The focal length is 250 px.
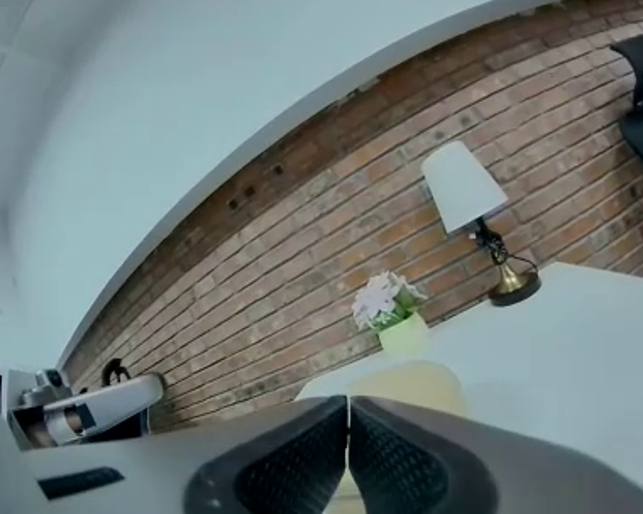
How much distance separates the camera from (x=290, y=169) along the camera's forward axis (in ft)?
2.514

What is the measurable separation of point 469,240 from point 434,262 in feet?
0.369

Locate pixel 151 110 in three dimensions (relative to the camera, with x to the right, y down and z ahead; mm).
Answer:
(-626, -537, 790)

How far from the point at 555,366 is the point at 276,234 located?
741 mm

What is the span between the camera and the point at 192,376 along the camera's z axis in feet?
3.146

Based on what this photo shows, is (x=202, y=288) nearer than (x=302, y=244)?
No

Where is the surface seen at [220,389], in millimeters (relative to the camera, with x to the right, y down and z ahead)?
(-408, 520, 911)

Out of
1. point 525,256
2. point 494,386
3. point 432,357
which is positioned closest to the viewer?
point 494,386

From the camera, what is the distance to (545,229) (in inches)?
21.12

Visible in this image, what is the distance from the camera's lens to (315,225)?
0.748 metres

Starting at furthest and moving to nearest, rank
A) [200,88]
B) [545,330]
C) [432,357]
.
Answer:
[200,88], [432,357], [545,330]

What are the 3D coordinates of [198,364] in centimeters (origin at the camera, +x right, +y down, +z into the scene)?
(-50.3, 42.6, 93.9)

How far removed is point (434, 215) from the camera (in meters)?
0.638

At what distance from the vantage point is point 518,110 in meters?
0.540

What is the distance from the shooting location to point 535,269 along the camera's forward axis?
0.486 meters

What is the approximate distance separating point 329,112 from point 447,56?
392mm

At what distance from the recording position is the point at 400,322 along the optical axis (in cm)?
57.9

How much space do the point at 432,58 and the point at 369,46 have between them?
0.732 feet

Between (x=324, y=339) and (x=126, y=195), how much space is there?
898 mm

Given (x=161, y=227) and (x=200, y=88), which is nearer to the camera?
(x=200, y=88)

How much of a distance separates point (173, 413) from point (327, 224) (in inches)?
45.85

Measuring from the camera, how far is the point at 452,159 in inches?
19.61

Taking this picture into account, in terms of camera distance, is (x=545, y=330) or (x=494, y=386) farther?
(x=545, y=330)
